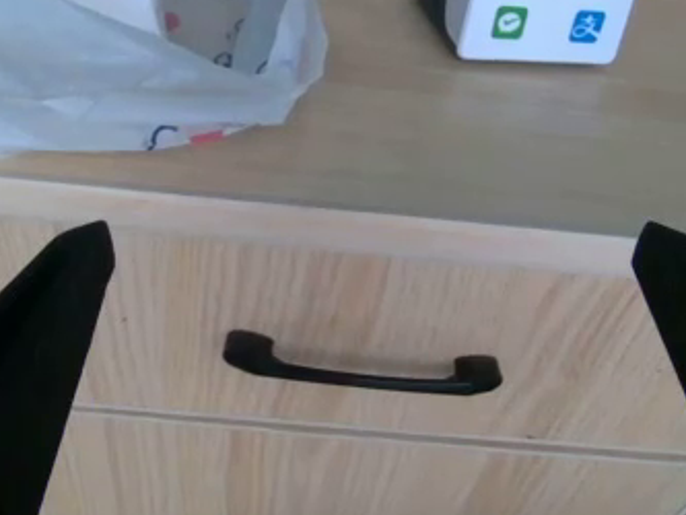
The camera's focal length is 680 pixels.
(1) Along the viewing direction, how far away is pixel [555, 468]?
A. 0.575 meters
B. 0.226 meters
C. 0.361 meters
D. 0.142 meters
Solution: C.
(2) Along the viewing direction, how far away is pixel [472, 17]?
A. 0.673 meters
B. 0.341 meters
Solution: B.
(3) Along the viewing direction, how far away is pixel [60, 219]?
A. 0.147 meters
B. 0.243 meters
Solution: B.
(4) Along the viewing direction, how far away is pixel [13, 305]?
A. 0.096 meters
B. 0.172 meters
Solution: A.
